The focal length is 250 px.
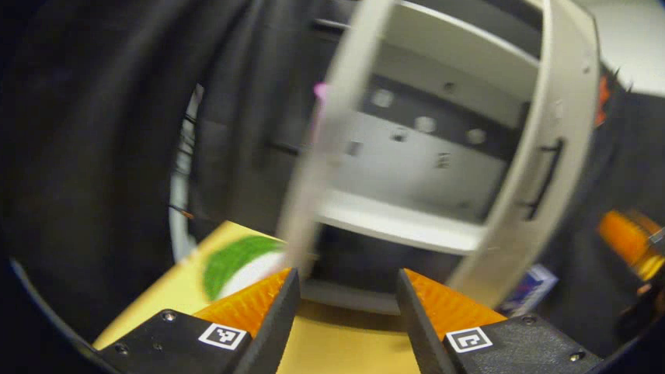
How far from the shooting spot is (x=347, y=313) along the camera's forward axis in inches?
20.63

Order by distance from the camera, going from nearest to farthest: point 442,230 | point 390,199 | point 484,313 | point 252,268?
point 484,313
point 442,230
point 252,268
point 390,199

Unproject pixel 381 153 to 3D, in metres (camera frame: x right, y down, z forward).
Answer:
(0.133, -0.103, 0.654)

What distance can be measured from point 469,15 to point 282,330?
0.79 m

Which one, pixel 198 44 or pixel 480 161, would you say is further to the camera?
pixel 480 161

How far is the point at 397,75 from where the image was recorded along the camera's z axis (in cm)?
58.2

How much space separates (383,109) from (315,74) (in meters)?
0.24

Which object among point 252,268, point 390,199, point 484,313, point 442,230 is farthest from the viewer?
point 390,199

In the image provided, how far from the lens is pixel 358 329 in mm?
477

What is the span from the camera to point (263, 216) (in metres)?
0.85

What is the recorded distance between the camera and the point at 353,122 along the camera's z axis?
64.0 cm

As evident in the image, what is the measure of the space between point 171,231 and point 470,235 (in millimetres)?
926

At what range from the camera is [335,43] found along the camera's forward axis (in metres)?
0.61

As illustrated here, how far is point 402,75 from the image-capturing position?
0.58 metres

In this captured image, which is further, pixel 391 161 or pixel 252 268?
pixel 391 161

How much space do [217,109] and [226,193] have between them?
339mm

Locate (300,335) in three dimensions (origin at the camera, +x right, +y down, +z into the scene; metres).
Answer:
(-0.073, 0.355, 0.430)

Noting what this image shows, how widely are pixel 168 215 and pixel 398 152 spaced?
79.0 centimetres

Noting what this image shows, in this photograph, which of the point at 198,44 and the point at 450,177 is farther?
the point at 450,177

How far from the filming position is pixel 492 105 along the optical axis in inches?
21.90

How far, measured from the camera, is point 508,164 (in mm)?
580

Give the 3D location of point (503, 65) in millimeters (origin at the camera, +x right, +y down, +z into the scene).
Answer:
(373, -296, 384)

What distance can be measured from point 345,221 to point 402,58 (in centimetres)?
51.0
